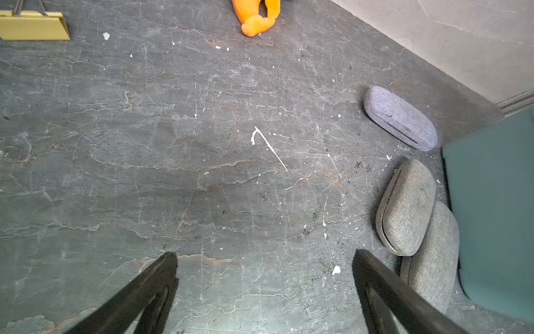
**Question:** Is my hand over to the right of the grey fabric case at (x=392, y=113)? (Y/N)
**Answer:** N

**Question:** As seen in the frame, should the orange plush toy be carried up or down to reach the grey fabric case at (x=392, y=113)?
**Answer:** Down

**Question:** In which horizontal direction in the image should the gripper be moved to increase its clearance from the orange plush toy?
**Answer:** Right

